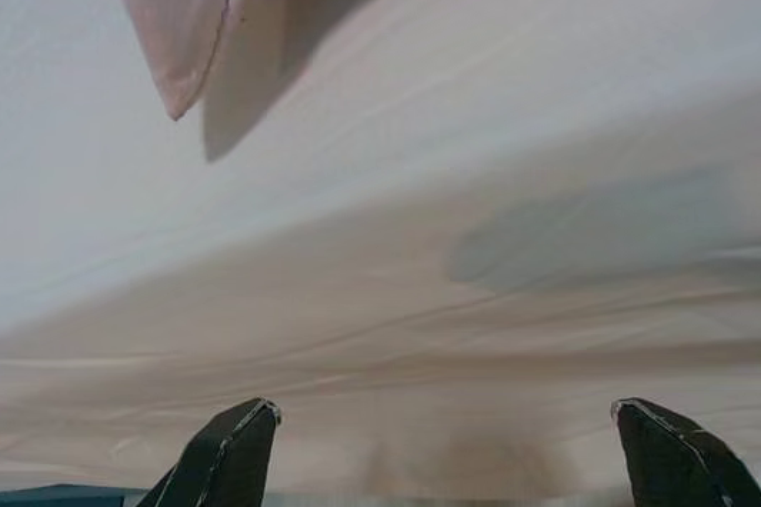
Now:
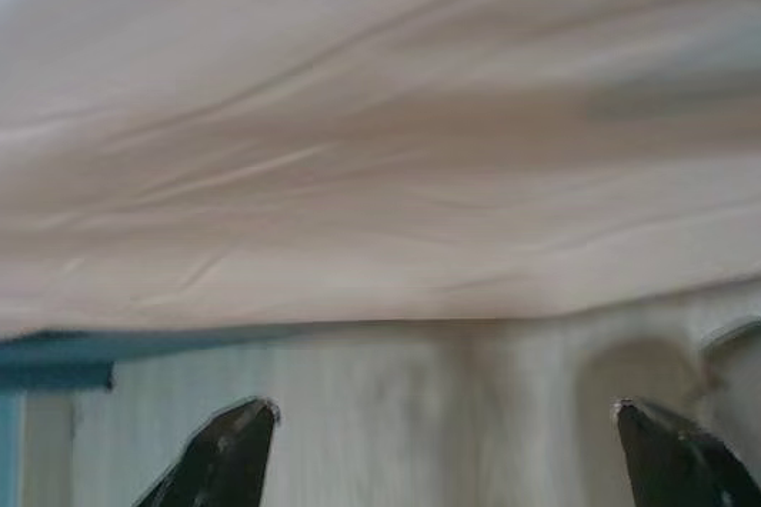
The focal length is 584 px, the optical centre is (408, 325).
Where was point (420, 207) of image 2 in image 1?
[433, 408]
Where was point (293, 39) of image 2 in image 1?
[340, 315]
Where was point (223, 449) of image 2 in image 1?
on the gripper
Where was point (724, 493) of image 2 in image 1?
on the gripper
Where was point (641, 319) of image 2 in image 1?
hidden
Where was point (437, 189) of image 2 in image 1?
[448, 396]
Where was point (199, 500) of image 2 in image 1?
on the gripper
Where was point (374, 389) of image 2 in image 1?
out of view
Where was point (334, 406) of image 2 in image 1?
out of view
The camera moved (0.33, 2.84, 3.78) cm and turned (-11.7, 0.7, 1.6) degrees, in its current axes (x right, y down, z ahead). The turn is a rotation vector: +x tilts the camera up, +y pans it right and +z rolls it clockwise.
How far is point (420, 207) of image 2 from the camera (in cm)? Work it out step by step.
Match in image 1: (433, 408)
Lens distortion: small
Without the rotation = (433, 408) rotated by (11.7, -0.7, -1.6) degrees = (426, 288)
Disparity in y = 288 - 207 = 81 px
Pixels from centre = 288 - 325 = -37 px
Depth = (focal length * move down - pixels from centre * move ahead) / disparity = (584 * 2.84 - (-37) * 3.78) / 81 = (1658.56 - (-139.86)) / 81 = 1798.42 / 81 = 22.2 cm
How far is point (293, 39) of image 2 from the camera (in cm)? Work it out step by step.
Match in image 1: (340, 315)
Lens distortion: small
Without the rotation = (340, 315) rotated by (11.7, -0.7, -1.6) degrees = (329, 196)
Disparity in y = 196 - 39 = 157 px
Pixels from centre = 196 - 325 = -129 px
Depth = (focal length * move down - pixels from centre * move ahead) / disparity = (584 * 2.84 - (-129) * 3.78) / 157 = (1658.56 - (-487.62)) / 157 = 2146.18 / 157 = 13.7 cm
